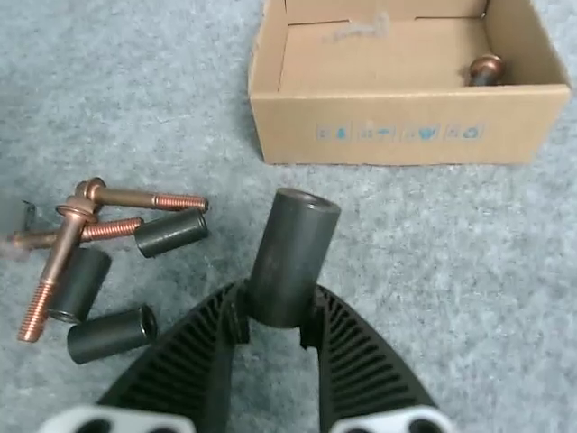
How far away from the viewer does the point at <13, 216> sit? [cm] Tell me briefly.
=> The depth is 23.9 centimetres.
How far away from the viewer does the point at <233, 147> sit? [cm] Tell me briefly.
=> The depth is 25.7 centimetres.
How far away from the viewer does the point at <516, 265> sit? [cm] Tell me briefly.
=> The depth is 19.5 centimetres.
